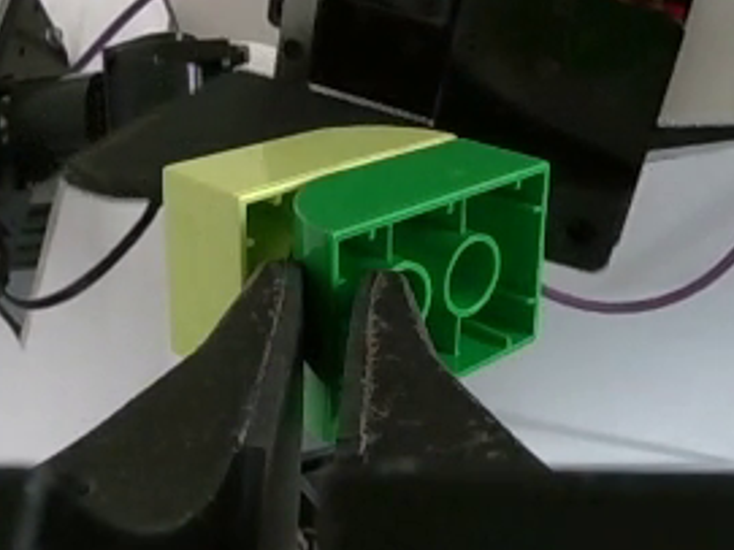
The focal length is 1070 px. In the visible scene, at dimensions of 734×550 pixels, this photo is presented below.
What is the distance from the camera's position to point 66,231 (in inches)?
27.91

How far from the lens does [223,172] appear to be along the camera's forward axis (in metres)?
0.159

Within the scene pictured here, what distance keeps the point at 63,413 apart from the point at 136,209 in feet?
0.650

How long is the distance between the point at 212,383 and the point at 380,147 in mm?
77

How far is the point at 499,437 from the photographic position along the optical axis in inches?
3.57

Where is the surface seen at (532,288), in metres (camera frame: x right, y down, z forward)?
(0.027, 0.002, 0.175)

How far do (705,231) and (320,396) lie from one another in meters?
1.278

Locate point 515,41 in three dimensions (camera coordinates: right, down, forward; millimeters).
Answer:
(34, -53, 237)

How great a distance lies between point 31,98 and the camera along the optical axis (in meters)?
0.610

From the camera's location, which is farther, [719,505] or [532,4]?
[532,4]

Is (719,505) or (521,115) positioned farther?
(521,115)

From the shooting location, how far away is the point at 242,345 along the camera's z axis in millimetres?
113

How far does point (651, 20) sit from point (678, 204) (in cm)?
111.8

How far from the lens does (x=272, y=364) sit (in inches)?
4.40

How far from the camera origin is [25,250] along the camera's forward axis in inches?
25.19

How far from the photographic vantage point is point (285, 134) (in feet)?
0.761

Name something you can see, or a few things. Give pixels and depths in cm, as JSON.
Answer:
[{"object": "green lego", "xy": [445, 266], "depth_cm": 15.7}]
